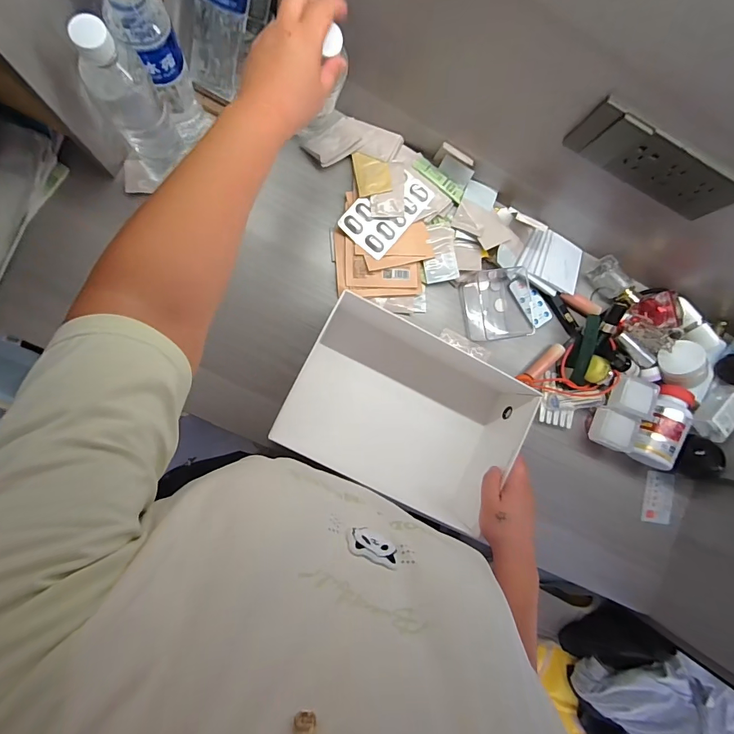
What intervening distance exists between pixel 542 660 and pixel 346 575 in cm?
90.4

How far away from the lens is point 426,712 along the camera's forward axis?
0.218 metres

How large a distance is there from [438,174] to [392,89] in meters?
0.130

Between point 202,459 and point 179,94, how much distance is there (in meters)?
0.462

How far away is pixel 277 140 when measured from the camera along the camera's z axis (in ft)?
1.179

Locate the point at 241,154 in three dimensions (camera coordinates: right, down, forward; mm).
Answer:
(-107, -181, 339)

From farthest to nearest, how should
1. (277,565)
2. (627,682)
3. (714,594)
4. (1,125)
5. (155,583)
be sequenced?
(627,682)
(714,594)
(1,125)
(277,565)
(155,583)

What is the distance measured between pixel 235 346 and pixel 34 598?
0.422 meters

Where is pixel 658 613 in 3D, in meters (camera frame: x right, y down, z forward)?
(0.447, 0.378, 0.608)

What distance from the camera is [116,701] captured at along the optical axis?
15.7 cm

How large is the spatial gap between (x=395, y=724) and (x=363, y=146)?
0.636 metres

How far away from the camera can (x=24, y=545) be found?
0.173 metres

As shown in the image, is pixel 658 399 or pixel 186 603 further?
pixel 658 399

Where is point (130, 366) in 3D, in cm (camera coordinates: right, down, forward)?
(-14.8, 0.0, 24.9)

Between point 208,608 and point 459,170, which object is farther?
point 459,170

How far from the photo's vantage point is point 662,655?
0.731m

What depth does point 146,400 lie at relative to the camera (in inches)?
9.56

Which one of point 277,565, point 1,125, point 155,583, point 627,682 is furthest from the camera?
point 627,682

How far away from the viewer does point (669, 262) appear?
64.0cm

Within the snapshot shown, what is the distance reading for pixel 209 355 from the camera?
0.553m

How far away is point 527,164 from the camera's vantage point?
23.23 inches

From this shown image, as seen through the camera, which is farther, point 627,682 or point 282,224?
point 627,682

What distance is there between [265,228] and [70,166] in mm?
266
